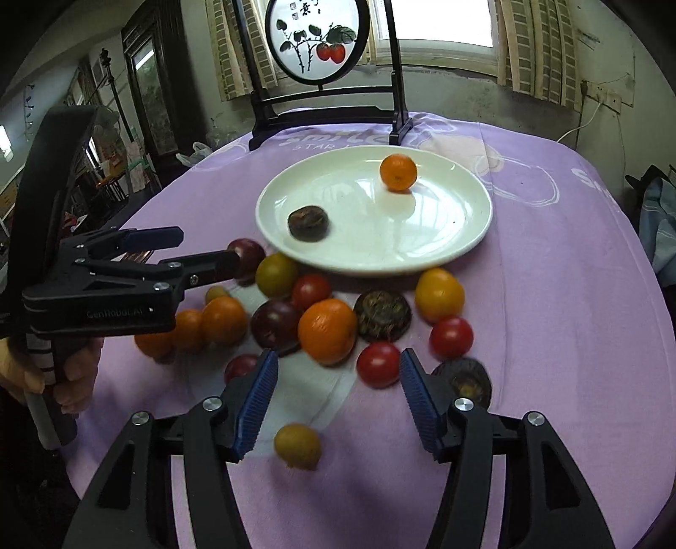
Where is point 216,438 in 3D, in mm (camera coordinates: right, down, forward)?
(-36, 45, 61)

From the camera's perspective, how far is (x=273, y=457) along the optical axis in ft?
0.45

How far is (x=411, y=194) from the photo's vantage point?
0.968ft

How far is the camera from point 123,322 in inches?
3.55

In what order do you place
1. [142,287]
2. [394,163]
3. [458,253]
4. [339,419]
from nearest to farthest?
[142,287]
[339,419]
[458,253]
[394,163]

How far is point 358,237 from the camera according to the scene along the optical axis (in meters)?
0.25

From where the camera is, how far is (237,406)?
0.247ft

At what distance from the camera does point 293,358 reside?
185mm

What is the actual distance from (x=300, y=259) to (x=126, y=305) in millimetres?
133

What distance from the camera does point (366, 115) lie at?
454 millimetres

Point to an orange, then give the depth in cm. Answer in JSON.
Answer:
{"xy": [397, 172], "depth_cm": 28.4}

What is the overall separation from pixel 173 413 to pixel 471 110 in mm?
1234

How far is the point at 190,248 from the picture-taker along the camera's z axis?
0.30 meters

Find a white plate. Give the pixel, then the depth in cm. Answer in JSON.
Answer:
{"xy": [444, 236], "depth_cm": 24.0}

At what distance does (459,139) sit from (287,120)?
1.293 ft

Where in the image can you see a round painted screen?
[320, 38]

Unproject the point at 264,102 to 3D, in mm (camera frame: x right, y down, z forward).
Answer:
(-184, -452, 499)

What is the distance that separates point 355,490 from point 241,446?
99 millimetres

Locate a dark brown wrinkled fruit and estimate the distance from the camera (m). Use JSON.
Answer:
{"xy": [308, 222], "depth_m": 0.242}

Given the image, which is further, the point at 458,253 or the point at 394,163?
the point at 394,163

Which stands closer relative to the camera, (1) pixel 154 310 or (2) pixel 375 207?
(1) pixel 154 310
